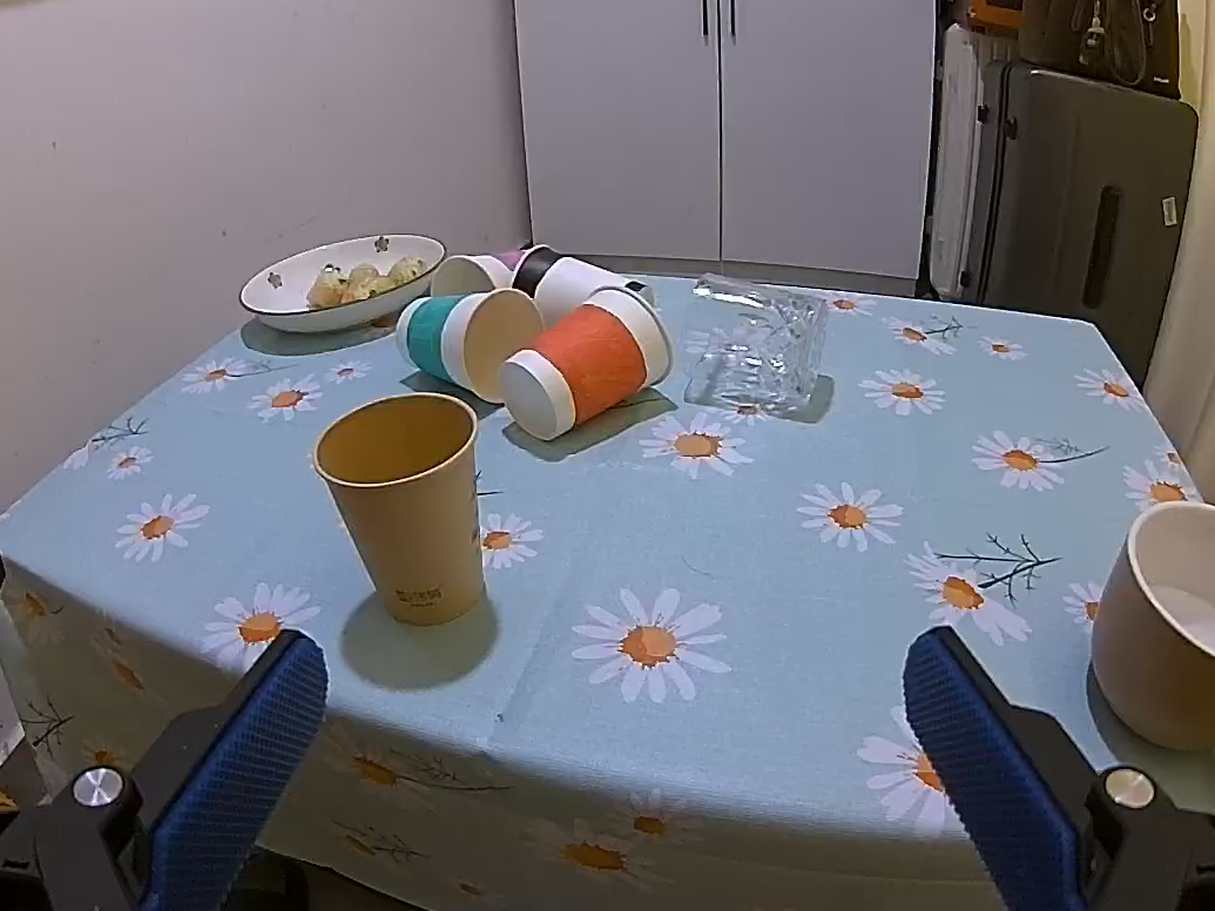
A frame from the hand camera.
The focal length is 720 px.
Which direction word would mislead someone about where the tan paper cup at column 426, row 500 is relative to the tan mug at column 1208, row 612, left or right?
Right
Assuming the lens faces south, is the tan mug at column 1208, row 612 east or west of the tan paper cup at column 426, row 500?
West
